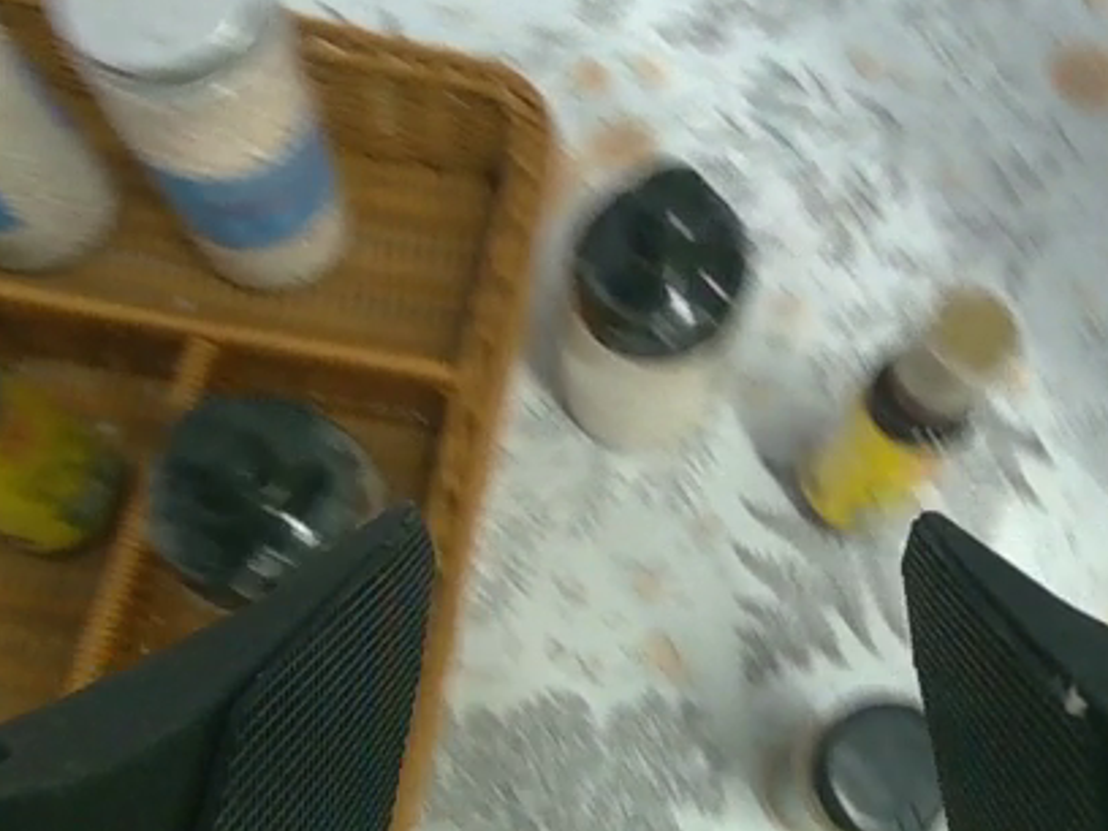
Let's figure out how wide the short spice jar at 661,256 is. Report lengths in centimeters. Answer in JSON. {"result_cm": 5.1}
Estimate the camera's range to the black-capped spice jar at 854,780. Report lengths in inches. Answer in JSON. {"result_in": 12.5}
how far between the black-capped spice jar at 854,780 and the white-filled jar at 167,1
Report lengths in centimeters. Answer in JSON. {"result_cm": 28.7}
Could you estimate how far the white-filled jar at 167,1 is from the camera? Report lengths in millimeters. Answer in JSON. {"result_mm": 323}
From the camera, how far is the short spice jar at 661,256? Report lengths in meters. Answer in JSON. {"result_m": 0.348}
